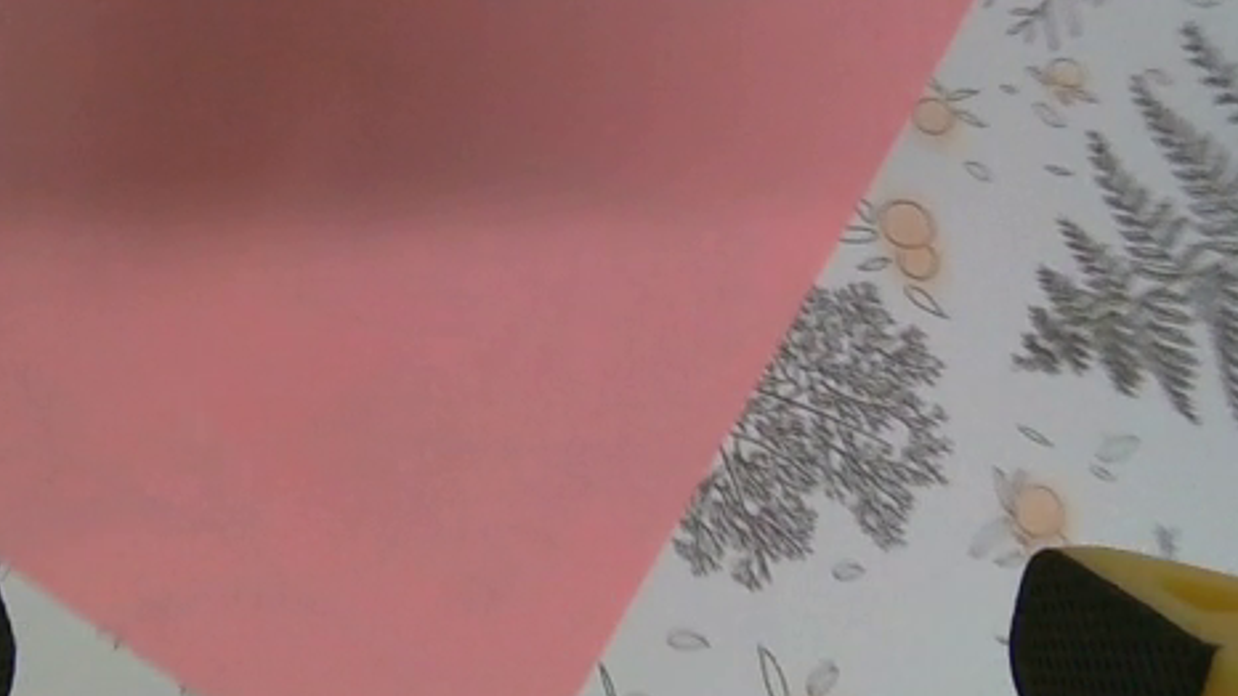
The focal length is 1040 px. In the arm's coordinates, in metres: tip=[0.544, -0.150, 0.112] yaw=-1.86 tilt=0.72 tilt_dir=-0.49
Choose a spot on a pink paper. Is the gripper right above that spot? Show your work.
Pink paper: pixel (285, 142)
Going straight down, the gripper lands at: (415, 549)
Offset right in the picture ≈ -0.026 m
Offset up in the picture ≈ 0.072 m
Picture right, in the arm's axes = (cos(yaw), sin(yaw)) = (cos(-1.86), sin(-1.86)) = (-0.285, -0.958)
Picture up, in the arm's axes = (-sin(yaw), cos(yaw)) = (0.958, -0.285)
Move = offset right × picture right + offset up × picture up = -0.026 × (-0.285, -0.958) + 0.072 × (0.958, -0.285) = (0.076, 0.004) m
New position = tip + move = (0.544, -0.150) + (0.076, 0.004) = (0.620, -0.146) m
Length of the move = √(0.076² + 0.004²) = 0.076 m
Lined up (within 0.02 m)? 0.076 ≥ 0.02, so no
